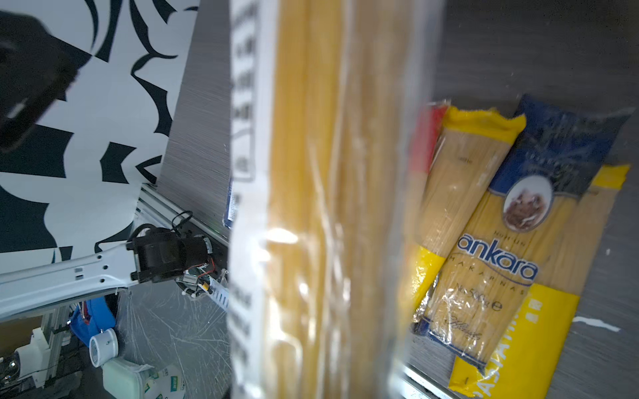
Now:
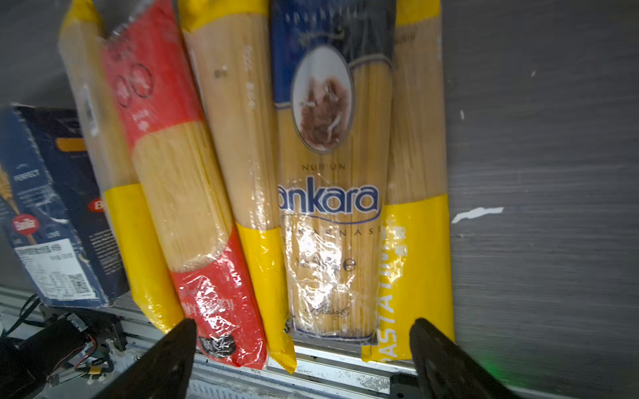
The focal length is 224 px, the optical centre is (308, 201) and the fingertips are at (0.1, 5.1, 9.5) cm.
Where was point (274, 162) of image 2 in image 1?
[469, 219]
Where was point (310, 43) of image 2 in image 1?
[533, 171]
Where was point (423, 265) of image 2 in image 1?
[542, 337]
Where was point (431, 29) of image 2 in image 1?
[610, 194]
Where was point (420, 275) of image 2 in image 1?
[537, 344]
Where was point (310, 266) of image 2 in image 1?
[466, 293]
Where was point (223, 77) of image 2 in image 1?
[467, 163]
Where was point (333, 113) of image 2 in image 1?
[531, 212]
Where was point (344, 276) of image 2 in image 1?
[488, 311]
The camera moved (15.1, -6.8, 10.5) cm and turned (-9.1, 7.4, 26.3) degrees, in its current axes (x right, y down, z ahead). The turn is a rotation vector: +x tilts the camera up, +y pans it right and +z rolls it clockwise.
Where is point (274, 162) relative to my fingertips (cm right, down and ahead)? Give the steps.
Match in image 1: (469, 219)
Lens distortion: small
Without the rotation = (469, 219) rotated by (9.1, -7.4, -26.3) degrees = (417, 121)
Shift in x = 417 - 274 = 143 px
Pixels from centre = 417 - 308 = 109 px
Depth = (focal length * move right - pixels from centre * move ahead) / shift = (224 * 15.1 - 109 * 10.5) / 143 = (3382.4 - 1144.5) / 143 = 2237.9 / 143 = 15.6 cm
Right of the camera ~ -2.4 cm
Down from the camera ~ -2.5 cm
Offset = (right, down, depth) - fingertips = (-2.4, -2.5, 15.6) - (0.1, 5.1, 9.5) = (-2.5, -7.6, 6.1) cm
Between the fingers? no
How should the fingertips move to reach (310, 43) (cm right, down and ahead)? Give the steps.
Match in image 1: (533, 171)
Lens distortion: small
Without the rotation = (533, 171) rotated by (9.1, -7.4, -26.3) degrees = (453, 52)
Shift in x = 453 - 310 = 143 px
Pixels from centre = 453 - 308 = 145 px
Depth = (focal length * move right - pixels from centre * move ahead) / shift = (224 * 15.1 - 145 * 10.5) / 143 = (3382.4 - 1522.5) / 143 = 1859.9 / 143 = 13.0 cm
Right of the camera ~ 0.1 cm
Down from the camera ~ -8.6 cm
Offset = (right, down, depth) - fingertips = (0.1, -8.6, 13.0) - (0.1, 5.1, 9.5) = (0.0, -13.7, 3.5) cm
Between the fingers? no
